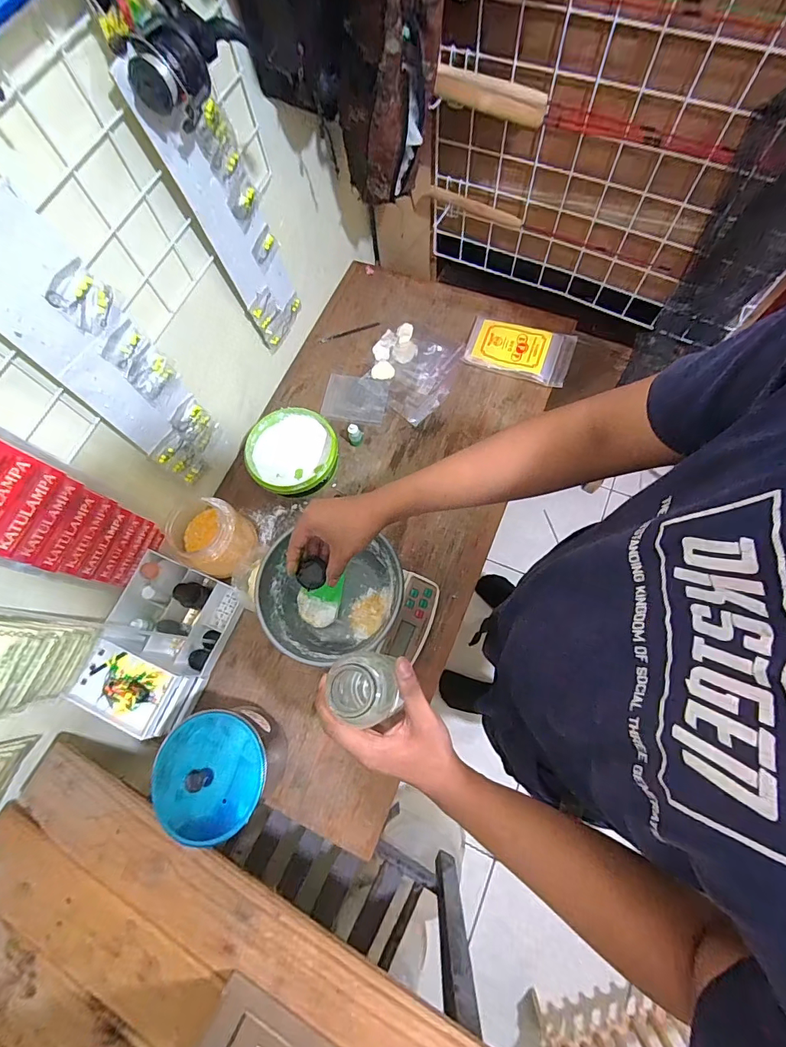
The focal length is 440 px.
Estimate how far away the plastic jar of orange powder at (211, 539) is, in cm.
70.8
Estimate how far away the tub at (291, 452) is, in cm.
77.5
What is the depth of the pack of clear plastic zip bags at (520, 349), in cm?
83.6
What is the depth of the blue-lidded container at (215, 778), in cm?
56.6
